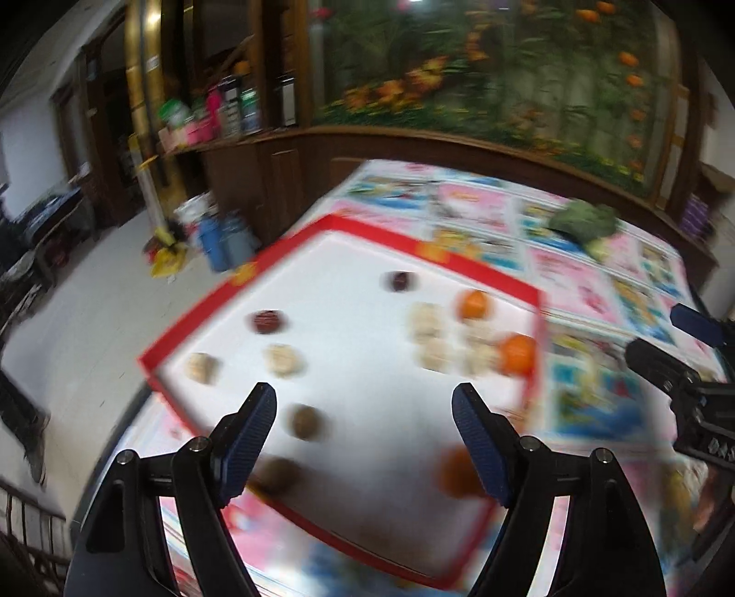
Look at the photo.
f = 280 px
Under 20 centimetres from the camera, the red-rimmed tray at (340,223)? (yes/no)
No
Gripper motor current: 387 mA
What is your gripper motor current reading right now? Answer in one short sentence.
My gripper motor current reads 387 mA.
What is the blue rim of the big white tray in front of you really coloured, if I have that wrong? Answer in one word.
Red
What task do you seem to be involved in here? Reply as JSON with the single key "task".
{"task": "picking up or sorting small food items on a table"}
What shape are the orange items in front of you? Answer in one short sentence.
They are round.
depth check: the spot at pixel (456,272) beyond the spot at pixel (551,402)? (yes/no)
Yes
